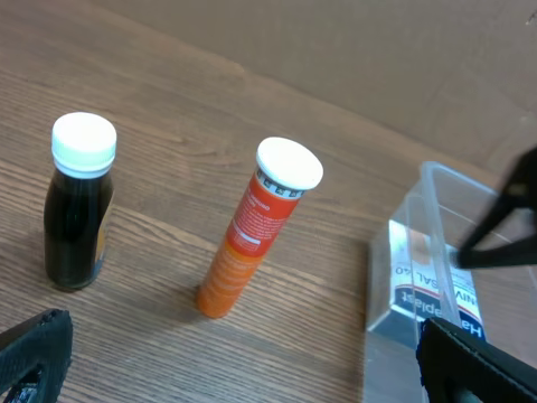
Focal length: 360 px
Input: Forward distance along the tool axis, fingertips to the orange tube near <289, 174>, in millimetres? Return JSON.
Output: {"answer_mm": 82}
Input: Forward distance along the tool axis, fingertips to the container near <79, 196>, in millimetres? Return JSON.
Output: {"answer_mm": 93}
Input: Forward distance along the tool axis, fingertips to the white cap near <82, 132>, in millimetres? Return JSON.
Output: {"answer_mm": 100}
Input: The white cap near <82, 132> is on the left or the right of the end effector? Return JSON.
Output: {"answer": "left"}
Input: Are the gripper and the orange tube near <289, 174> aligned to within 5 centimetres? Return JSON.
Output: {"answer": true}
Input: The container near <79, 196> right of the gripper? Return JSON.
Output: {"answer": false}
